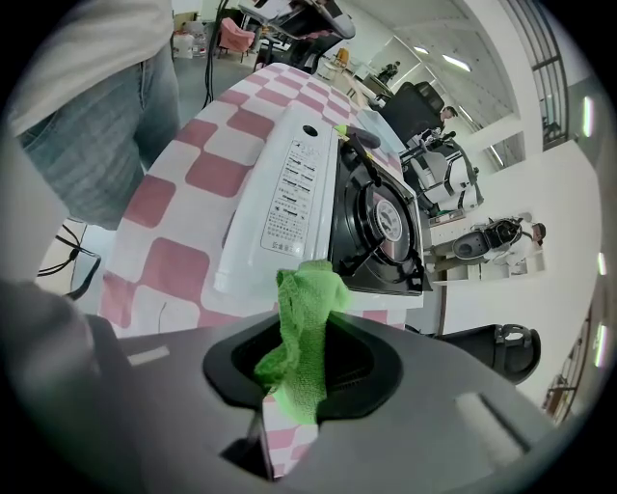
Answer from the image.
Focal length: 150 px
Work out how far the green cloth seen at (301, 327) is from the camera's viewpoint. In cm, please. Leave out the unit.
7.9
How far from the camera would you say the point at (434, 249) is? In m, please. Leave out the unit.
1.979
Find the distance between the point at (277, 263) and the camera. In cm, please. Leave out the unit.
11.4
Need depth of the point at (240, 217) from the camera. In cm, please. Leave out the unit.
11.4
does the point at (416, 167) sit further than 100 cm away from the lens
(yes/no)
yes
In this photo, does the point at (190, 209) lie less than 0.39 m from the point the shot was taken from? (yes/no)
yes
